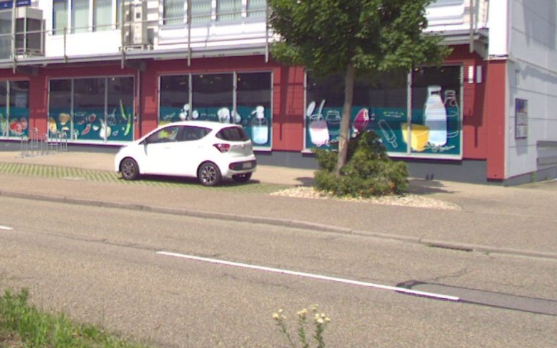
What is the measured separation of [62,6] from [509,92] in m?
16.2

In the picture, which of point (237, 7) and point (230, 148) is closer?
point (230, 148)

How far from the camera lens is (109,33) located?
24813 mm

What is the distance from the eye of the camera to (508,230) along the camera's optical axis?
466 inches

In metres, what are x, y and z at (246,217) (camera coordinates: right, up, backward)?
(-0.56, -0.71, -12.26)

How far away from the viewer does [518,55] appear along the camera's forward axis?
20283mm

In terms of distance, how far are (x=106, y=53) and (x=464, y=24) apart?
12.2 meters

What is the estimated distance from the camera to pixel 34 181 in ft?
57.2

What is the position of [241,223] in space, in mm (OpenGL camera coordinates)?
(-649, -808, -12185)

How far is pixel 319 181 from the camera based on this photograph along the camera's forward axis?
61.9ft

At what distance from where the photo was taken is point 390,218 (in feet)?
41.4

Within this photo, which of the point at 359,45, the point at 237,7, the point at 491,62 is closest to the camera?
the point at 359,45

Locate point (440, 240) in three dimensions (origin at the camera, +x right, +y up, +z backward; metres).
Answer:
(2.20, -0.88, -10.93)

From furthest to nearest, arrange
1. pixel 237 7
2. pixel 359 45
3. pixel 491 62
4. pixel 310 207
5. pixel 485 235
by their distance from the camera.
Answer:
pixel 237 7 → pixel 491 62 → pixel 359 45 → pixel 310 207 → pixel 485 235

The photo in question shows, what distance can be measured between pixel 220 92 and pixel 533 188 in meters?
18.1

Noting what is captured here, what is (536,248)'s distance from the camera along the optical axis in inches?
417

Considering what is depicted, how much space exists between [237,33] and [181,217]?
36.2ft

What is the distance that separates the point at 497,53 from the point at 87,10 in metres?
14.4

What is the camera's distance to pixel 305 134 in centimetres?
2163

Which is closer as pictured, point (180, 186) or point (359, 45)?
point (359, 45)

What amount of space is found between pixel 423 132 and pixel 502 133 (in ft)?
6.24

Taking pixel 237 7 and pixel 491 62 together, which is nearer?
pixel 491 62

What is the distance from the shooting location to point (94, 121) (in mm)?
25390
